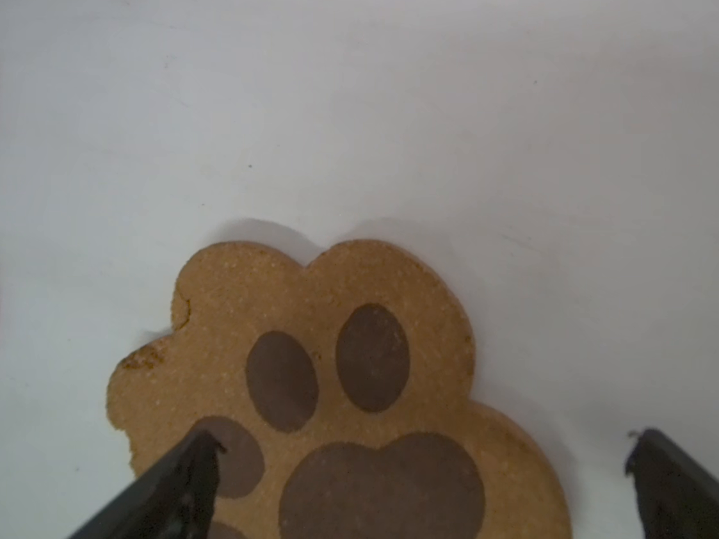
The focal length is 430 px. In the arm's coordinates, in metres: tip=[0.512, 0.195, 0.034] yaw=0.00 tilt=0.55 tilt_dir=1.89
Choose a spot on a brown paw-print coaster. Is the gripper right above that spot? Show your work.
Brown paw-print coaster: at (353, 411)
Spot straight below the gripper: (425, 428)
Gap right in the image: about -0.019 m
Gap up in the image: about 0.002 m
Image right, in the arm's axes = (cos(yaw), sin(yaw)) = (cos(0.00), sin(0.00)) = (1.000, 0.000)
Image up, in the arm's axes = (-sin(yaw), cos(yaw)) = (0.000, 1.000)
Move = gap right * image right + gap up * image up = -0.019 * (1.000, 0.000) + 0.002 * (0.000, 1.000) = (-0.019, 0.002) m
Goal = tip + move = (0.512, 0.195) + (-0.019, 0.002) = (0.493, 0.197) m
Length of the move = sqrt((-0.019)^2 + 0.002^2) = 0.019 m
Lined up (within 0.02 m)? 0.019 < 0.02, so yes
